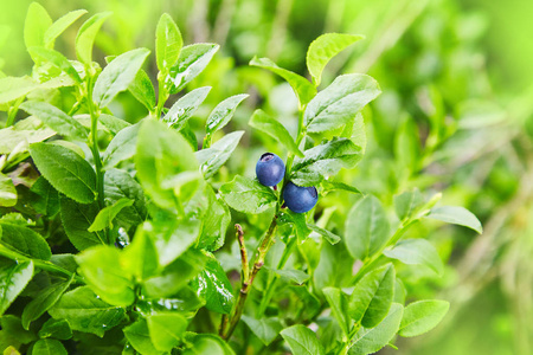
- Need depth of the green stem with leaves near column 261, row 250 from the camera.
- The green stem with leaves near column 261, row 250 sits about 6.0 inches away.
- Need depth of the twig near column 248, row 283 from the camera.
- The twig near column 248, row 283 sits about 6.1 inches away.
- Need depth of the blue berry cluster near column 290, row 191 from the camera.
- The blue berry cluster near column 290, row 191 sits about 5.6 inches away.
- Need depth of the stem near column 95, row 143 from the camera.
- The stem near column 95, row 143 sits about 5.4 inches away.
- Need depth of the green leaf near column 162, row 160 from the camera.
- The green leaf near column 162, row 160 sits about 4.7 inches away.
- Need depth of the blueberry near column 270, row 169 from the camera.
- The blueberry near column 270, row 169 sits about 5.7 inches away.
